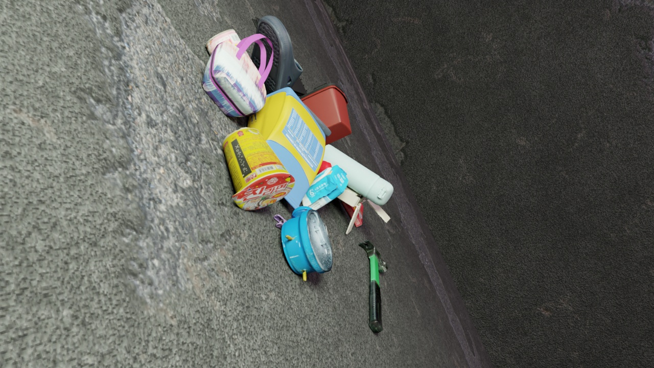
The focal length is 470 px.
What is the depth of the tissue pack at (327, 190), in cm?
107.5
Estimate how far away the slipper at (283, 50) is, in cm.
101.6
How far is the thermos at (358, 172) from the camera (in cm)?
120.0
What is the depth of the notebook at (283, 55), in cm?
140.6
